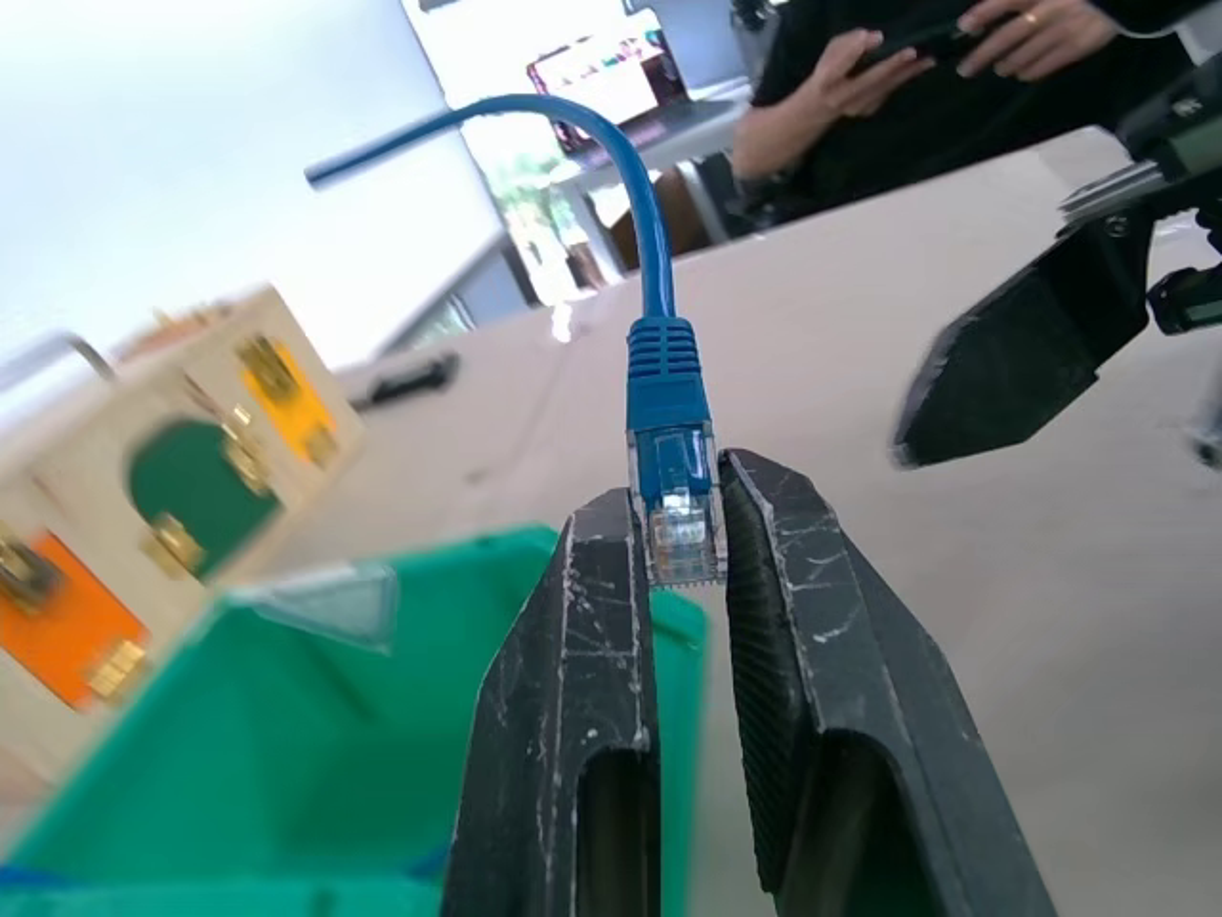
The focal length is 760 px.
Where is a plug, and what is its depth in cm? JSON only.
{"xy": [673, 453], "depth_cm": 9.4}
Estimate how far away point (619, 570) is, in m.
0.073
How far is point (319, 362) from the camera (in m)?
0.532
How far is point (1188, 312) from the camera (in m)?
0.165
